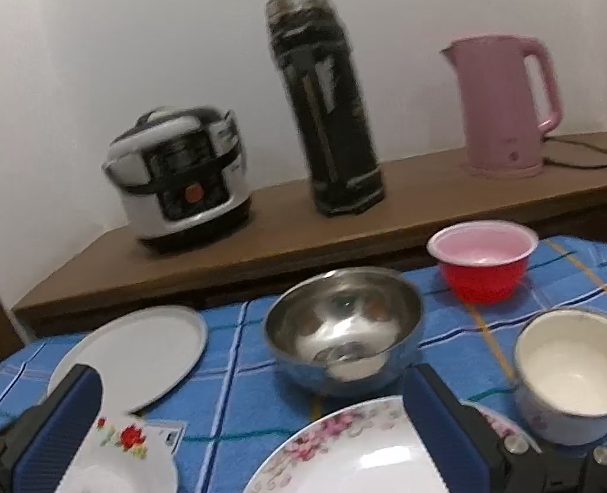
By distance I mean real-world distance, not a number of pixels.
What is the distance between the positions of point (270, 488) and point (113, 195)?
830mm

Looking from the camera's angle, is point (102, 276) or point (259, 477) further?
point (102, 276)

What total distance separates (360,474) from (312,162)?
42.0 centimetres

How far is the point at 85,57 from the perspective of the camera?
2.243ft

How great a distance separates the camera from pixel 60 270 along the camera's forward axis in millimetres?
621

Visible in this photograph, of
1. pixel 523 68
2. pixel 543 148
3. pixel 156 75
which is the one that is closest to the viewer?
pixel 523 68

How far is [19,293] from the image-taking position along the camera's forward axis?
513 mm

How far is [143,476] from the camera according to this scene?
19.9 cm

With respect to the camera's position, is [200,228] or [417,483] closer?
[417,483]

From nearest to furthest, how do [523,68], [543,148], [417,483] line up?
[417,483] < [523,68] < [543,148]

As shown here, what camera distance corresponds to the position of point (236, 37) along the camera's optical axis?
0.691 m

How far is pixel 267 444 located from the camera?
0.231m

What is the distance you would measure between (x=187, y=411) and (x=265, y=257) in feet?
0.709

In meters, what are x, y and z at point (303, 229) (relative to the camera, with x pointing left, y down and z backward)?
(-0.001, -0.024, -0.501)

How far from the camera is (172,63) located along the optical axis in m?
0.708

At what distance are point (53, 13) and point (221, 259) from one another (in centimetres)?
83.5

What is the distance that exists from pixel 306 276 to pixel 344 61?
300mm

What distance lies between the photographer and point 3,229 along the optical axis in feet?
1.624

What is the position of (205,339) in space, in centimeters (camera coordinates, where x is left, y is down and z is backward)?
(10.2, 9.8, -36.3)

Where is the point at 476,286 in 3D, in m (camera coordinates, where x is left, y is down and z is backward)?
(-0.165, 0.035, -0.314)

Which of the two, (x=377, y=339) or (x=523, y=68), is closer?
(x=377, y=339)

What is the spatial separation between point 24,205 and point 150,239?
328mm

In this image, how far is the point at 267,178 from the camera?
31.96 inches
